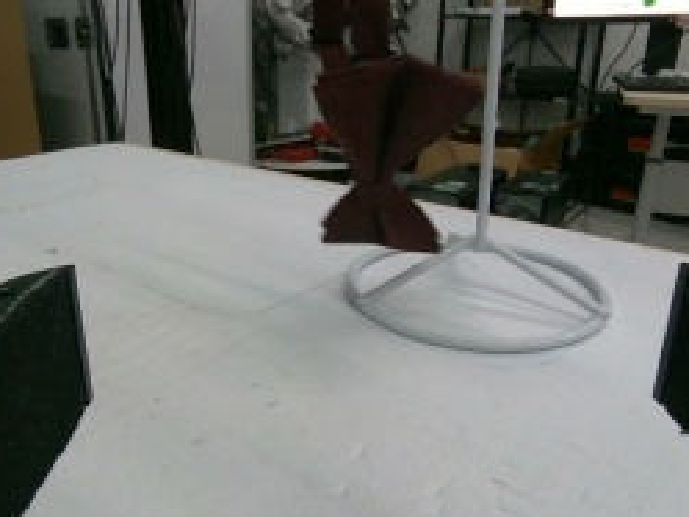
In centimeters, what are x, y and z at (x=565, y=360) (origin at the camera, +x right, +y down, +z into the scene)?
(9.5, 4.4, 26.4)

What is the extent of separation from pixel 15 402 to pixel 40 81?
2.686 m

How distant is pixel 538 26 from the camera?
9.951ft

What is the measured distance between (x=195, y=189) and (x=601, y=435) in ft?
1.292

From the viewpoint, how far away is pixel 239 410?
223 millimetres

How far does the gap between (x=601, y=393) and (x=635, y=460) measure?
3.8cm

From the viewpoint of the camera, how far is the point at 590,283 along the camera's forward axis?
331 mm

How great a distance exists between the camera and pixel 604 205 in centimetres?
281.8

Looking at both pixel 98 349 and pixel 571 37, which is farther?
pixel 571 37

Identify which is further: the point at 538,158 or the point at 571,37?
the point at 571,37

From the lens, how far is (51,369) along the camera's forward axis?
0.261 ft

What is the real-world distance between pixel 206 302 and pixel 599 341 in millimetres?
190

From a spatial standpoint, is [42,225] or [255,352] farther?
[42,225]

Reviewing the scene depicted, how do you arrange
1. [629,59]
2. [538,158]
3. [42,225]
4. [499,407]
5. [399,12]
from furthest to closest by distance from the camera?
1. [399,12]
2. [629,59]
3. [538,158]
4. [42,225]
5. [499,407]

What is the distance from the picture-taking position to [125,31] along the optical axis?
1468 mm

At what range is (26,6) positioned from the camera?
7.421 feet

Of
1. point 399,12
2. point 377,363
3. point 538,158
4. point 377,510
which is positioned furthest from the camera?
point 399,12

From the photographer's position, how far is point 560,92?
2860mm

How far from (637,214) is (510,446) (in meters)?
1.718

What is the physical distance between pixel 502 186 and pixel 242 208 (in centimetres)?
143.9

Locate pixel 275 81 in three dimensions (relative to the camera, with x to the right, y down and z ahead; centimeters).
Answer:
(-38.7, -97.6, 330.7)

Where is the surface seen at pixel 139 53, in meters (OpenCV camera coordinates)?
(-0.518, -0.517, 1.488)

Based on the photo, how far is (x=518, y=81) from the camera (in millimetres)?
2930
